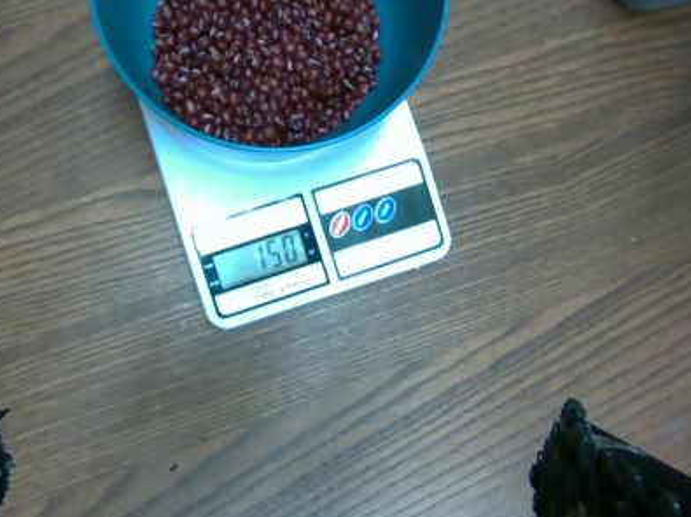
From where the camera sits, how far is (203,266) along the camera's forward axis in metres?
0.324

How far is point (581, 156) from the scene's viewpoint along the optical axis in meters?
0.389

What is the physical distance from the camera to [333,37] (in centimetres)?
31.2

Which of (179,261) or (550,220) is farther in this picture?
(550,220)

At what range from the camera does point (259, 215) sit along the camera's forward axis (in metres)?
0.329

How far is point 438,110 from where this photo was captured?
0.375 meters

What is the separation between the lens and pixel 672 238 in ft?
1.294

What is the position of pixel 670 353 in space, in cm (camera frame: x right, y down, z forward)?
(20.6, 6.1, 38.7)

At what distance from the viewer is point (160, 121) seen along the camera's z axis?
12.57 inches

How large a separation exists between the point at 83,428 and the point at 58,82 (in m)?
0.213

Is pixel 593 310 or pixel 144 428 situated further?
pixel 593 310

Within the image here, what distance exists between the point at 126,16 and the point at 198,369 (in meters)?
0.201

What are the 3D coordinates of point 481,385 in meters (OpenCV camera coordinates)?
(0.083, 0.078, 0.364)

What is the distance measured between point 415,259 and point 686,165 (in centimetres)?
20.2

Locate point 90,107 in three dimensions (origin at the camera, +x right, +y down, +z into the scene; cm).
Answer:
(-16.0, -9.5, 33.7)

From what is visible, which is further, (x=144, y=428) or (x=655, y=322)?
(x=655, y=322)

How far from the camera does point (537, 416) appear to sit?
1.209 feet

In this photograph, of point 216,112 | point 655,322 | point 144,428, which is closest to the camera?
point 216,112

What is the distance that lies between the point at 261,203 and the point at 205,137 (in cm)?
8.7

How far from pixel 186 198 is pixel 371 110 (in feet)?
0.382

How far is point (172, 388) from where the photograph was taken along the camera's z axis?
1.088 ft

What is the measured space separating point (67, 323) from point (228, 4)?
20.7 cm

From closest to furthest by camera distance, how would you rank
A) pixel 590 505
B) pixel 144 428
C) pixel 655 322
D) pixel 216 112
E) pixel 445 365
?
pixel 590 505
pixel 216 112
pixel 144 428
pixel 445 365
pixel 655 322
